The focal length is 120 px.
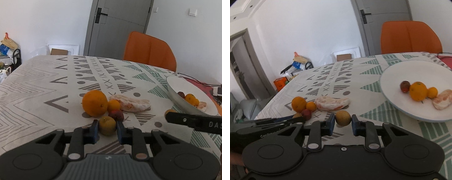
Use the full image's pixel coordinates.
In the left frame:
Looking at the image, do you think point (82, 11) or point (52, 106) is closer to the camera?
point (52, 106)

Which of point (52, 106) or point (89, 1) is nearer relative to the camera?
point (52, 106)

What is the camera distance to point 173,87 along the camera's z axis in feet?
1.078

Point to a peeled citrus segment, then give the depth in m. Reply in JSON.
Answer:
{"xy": [130, 104], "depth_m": 0.202}

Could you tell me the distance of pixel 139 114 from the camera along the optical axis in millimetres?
210

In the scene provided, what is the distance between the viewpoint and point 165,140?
80 mm

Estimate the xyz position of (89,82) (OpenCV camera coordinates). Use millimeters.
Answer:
(-49, -18, 263)

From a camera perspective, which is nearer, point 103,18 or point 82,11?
point 82,11

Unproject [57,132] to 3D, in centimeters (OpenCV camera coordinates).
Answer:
(-4.6, 3.6, 8.7)

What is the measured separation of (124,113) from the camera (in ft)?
0.674

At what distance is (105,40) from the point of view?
1.545 meters

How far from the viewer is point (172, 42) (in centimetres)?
110.3

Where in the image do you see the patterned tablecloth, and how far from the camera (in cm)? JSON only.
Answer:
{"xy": [32, 88], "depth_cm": 20.2}

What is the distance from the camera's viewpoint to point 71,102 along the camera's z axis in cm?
19.5

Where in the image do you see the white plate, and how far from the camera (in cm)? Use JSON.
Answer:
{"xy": [186, 85], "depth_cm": 35.7}

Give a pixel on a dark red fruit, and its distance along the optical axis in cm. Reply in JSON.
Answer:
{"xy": [116, 114], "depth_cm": 17.0}

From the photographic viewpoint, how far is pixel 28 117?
141 millimetres

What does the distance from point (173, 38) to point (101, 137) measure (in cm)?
136.2

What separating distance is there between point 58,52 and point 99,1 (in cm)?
92.1

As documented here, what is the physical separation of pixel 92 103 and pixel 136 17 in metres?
1.749

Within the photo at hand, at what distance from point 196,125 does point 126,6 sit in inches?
68.73
